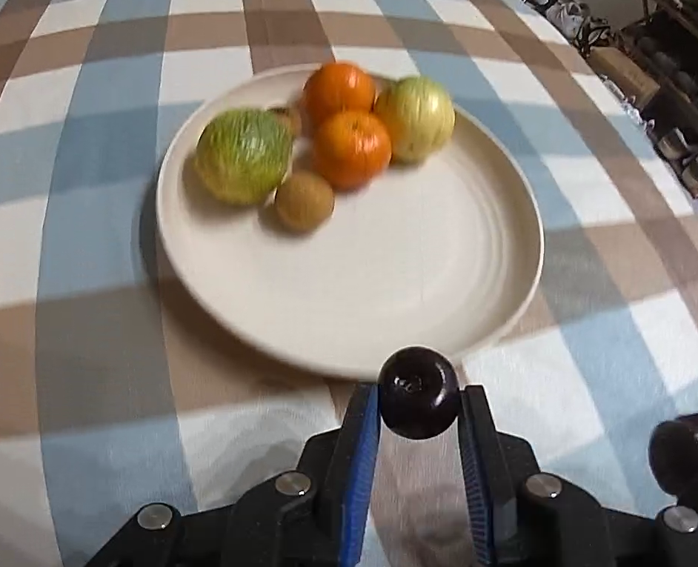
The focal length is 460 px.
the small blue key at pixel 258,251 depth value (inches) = not in frame
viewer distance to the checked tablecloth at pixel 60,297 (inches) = 8.3
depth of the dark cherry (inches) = 4.6
